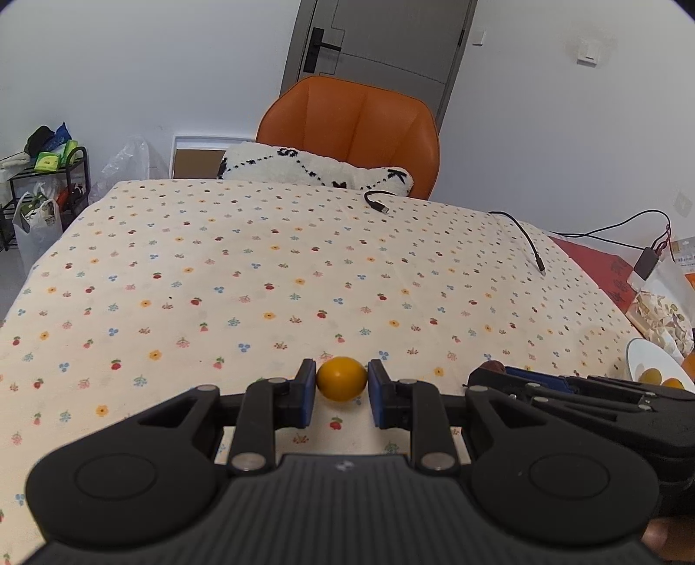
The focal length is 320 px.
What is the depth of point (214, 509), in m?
0.04
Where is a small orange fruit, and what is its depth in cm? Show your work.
Pixel: (341, 377)
Edges: (324, 395), (358, 361)
Apparent size = √((358 − 324)² + (395 − 361)²) = 48 px
Actual size ≈ 2.3 cm
Distance = focal length × actual size ÷ apparent size = 320 × 2.3 ÷ 48 = 15.3 cm
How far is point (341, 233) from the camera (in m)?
0.33
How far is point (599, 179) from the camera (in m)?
0.75
